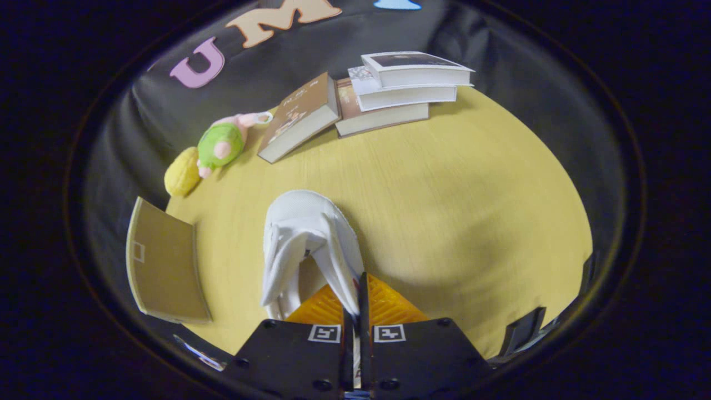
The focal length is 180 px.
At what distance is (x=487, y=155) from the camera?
0.724ft

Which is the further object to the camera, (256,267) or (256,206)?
(256,206)

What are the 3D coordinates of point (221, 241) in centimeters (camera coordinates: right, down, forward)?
(-25.4, 7.3, 25.9)

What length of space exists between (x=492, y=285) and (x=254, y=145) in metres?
0.550

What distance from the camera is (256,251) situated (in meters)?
0.234

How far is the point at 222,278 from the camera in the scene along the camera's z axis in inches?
8.79

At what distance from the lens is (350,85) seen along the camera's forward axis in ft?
1.126

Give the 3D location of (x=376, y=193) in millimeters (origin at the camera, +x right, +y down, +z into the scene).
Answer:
(22, -21, 234)

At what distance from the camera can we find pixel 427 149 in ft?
0.822

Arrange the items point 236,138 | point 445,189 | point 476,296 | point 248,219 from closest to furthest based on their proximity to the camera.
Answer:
point 476,296 < point 445,189 < point 248,219 < point 236,138

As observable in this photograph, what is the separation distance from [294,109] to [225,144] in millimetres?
173

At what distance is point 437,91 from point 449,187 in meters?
0.192

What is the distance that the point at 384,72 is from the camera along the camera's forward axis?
196 millimetres

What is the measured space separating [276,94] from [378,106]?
62.2cm

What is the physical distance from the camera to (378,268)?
188 mm

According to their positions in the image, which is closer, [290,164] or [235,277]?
[235,277]

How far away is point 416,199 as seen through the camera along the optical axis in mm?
217

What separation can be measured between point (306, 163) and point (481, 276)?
0.317 m

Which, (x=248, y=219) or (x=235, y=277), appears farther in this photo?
(x=248, y=219)

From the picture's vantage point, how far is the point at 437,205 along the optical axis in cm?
20.7

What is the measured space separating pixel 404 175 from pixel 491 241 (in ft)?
0.495

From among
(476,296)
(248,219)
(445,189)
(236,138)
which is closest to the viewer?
(476,296)

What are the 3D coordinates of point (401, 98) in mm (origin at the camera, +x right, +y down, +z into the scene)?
(67, -201, 238)
